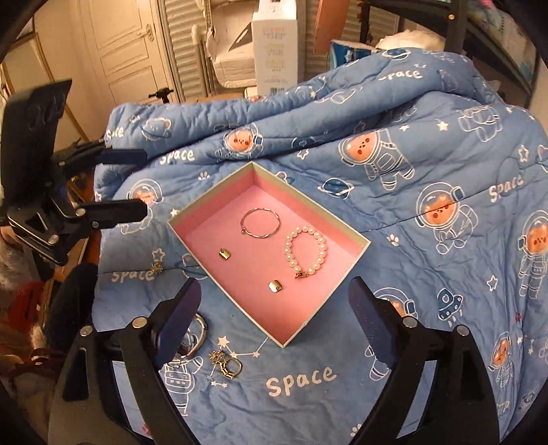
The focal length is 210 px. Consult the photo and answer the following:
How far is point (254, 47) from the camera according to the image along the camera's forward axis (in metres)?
0.403

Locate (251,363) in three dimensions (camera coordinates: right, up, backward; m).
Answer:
(-0.024, -0.157, -0.192)

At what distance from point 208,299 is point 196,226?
0.109 metres

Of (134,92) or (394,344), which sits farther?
(134,92)

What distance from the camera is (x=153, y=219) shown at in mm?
293

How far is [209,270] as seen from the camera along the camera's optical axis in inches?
10.17

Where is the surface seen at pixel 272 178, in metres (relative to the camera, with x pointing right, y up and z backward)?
(-0.002, 0.058, -0.289)

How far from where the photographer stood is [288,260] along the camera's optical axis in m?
0.263

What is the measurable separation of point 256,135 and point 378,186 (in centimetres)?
21.1

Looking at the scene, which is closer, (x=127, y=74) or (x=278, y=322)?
(x=278, y=322)

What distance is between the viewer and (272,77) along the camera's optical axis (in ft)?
1.551

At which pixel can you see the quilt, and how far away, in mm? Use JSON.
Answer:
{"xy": [428, 170], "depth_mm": 219}

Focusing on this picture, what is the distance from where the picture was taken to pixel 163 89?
4.073 feet

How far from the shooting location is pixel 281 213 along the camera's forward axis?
0.305 metres

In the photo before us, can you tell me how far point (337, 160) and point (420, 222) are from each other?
0.154m

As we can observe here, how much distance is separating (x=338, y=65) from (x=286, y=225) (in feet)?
1.357

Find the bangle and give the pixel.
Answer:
[260,222]

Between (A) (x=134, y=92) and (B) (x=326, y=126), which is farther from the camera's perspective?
(A) (x=134, y=92)

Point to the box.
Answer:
(353, 258)

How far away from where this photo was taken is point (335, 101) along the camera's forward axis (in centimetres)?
27.1
